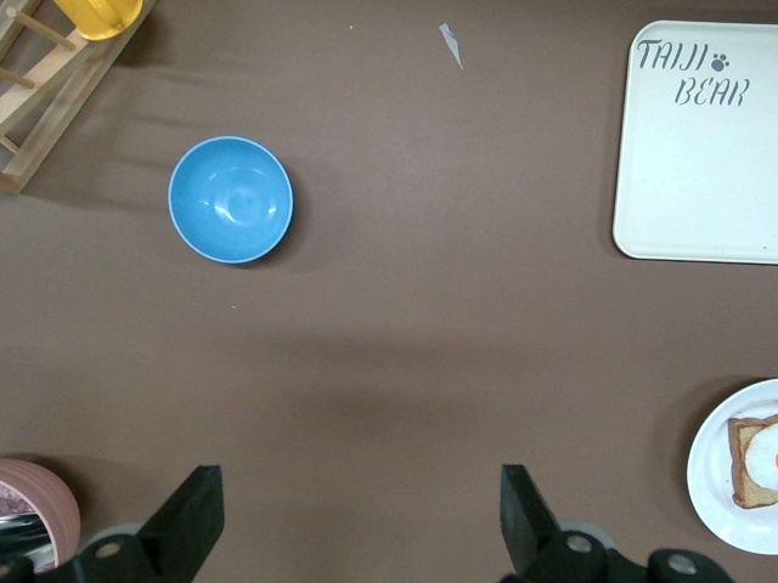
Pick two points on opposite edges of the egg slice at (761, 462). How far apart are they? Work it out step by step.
Real span ≈ 6.9 cm
Edge pixels: (761, 430), (761, 486)
Apparent span = 486 - 430 = 56 px
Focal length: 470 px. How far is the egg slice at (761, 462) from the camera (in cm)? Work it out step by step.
Distance = focal length · real span / apparent span = 470 · 6.9 / 56 = 57.9 cm
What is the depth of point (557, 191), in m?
0.551
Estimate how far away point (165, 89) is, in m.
0.540
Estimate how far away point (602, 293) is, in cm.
56.5
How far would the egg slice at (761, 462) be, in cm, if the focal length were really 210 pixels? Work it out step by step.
Distance = focal length · real span / apparent span = 210 · 6.9 / 56 = 25.9 cm
